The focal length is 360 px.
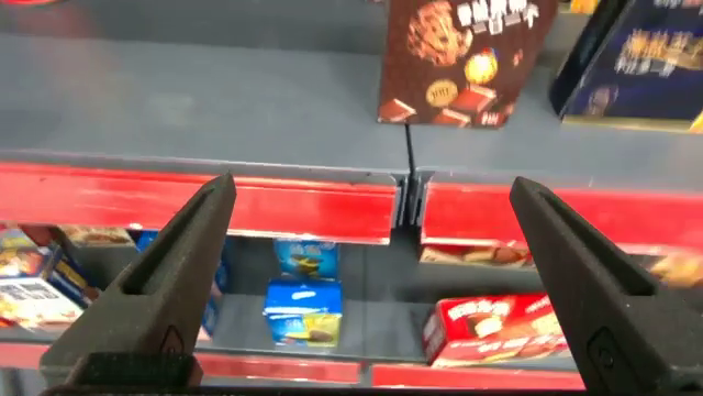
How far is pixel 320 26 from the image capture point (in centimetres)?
34.1

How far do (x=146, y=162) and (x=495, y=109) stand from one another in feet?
0.76

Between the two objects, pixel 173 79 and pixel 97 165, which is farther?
pixel 173 79

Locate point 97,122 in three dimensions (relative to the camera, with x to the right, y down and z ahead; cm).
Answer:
(-17.4, -5.1, 24.7)

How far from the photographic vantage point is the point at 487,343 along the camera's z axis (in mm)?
475

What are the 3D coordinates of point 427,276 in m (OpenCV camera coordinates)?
(0.138, 0.140, 0.630)

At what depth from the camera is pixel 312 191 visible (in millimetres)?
222

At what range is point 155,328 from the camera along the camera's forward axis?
0.231 feet

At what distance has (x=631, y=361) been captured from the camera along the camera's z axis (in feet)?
0.23

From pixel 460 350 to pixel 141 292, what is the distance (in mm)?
489

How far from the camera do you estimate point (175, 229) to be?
0.307 ft

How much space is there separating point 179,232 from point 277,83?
0.698 feet

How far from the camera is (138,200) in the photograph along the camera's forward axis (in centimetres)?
23.1

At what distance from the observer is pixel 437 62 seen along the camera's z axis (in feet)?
0.71

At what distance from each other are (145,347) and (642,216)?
11.03 inches

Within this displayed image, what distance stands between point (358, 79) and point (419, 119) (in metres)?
0.07

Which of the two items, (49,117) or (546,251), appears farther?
(49,117)

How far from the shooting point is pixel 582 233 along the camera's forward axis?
0.10 m

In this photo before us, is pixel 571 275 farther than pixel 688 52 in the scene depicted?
No

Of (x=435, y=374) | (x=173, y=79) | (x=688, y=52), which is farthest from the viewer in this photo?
(x=435, y=374)

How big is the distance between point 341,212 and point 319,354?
15.33 inches

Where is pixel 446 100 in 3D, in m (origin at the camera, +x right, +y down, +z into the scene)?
(0.064, -0.064, 0.238)

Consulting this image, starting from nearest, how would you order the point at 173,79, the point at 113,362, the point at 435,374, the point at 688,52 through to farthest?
1. the point at 113,362
2. the point at 688,52
3. the point at 173,79
4. the point at 435,374
